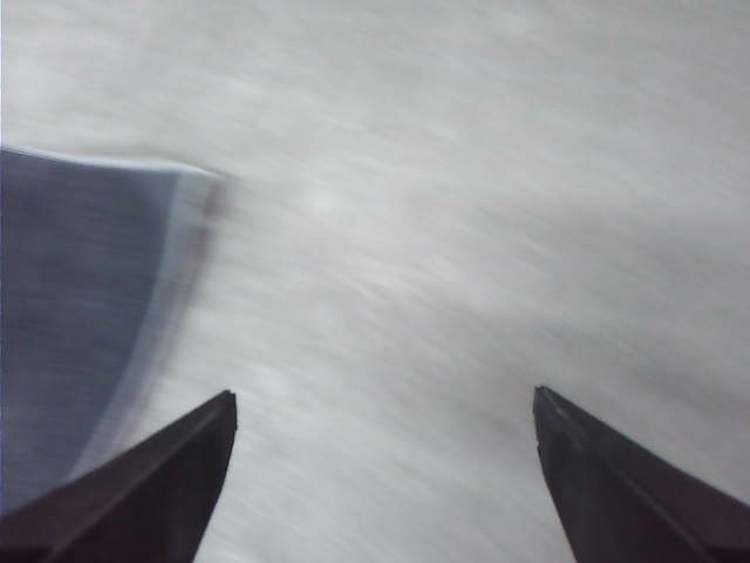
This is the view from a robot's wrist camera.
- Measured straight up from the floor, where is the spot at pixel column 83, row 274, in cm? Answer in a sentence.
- Its height is 0.0 cm.
